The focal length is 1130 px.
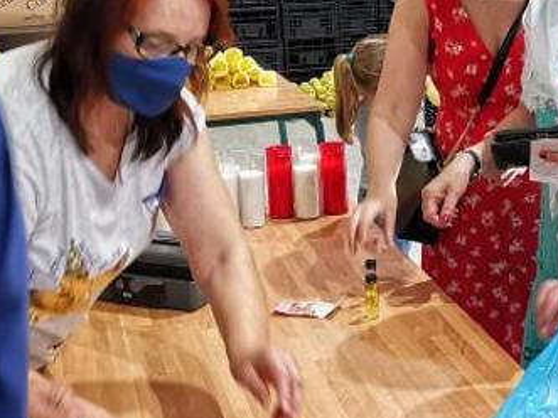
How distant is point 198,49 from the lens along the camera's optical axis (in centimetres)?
183

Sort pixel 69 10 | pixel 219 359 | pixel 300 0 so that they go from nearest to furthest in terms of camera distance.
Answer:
pixel 69 10 < pixel 219 359 < pixel 300 0

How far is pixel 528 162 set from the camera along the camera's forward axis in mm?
2238

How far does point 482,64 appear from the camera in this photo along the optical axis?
256 centimetres

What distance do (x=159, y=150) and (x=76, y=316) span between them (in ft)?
1.00

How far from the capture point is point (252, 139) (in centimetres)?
754

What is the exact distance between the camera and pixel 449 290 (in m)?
2.68

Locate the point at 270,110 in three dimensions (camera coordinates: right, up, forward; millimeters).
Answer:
(-32, 415, 4790)

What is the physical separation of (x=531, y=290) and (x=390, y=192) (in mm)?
400

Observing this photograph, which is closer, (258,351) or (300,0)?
(258,351)

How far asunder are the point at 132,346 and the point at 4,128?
1.37 m

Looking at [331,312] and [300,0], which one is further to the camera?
[300,0]

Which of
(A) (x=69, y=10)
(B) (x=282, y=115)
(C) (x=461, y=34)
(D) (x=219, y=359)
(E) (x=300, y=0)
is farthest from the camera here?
(E) (x=300, y=0)

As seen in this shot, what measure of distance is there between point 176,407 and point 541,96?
1.00m

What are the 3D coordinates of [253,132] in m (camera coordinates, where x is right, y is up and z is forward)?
(-0.16, 0.52, 7.70)

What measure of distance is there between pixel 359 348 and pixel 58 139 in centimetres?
69

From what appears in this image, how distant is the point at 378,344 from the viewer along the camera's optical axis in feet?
6.96

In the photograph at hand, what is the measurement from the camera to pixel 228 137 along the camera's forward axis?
7576 millimetres

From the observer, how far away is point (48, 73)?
1812 millimetres

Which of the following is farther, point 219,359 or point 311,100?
point 311,100

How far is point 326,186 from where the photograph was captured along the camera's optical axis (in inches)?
113

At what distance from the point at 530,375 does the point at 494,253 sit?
1107 millimetres

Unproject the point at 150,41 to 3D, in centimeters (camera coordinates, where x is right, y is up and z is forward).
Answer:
(-19, 26, 175)
